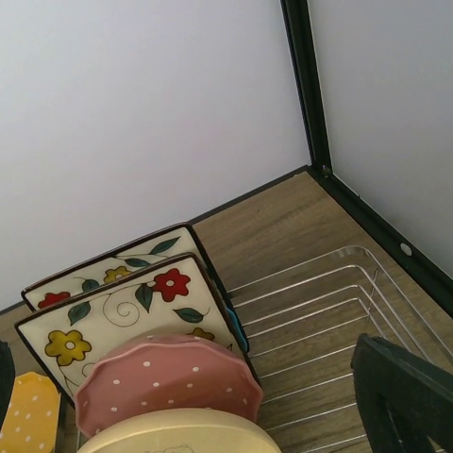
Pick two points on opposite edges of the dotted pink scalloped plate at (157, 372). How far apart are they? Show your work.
True size ~ 17.1 cm
Edge pixels: (78, 390), (250, 374)
Size in the image = sqrt((250 - 78)**2 + (390 - 374)**2) = 173 px
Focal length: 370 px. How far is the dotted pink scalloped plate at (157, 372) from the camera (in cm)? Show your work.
Distance from the camera = focal length * true size / size in the image = 370 * 17.1 / 173 = 36.6 cm
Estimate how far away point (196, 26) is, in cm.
57.1
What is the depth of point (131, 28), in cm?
55.5
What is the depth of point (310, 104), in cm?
66.0
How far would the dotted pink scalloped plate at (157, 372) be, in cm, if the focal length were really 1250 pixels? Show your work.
Distance from the camera = focal length * true size / size in the image = 1250 * 17.1 / 173 = 123.6 cm
